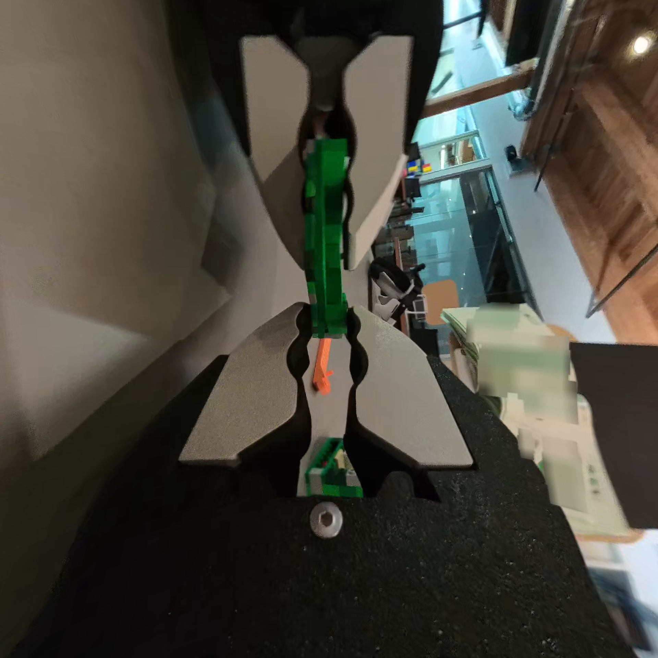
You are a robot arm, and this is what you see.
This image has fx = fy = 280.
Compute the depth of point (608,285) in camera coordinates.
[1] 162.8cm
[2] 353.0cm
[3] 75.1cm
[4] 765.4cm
[2]
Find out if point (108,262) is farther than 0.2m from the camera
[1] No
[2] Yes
[1]
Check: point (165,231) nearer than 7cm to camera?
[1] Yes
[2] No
[2]
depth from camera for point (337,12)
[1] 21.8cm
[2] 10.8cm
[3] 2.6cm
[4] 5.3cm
[2]
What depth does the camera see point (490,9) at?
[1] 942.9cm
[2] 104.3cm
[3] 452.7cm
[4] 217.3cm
[3]
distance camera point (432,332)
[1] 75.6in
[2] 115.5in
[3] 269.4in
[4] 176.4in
[2]
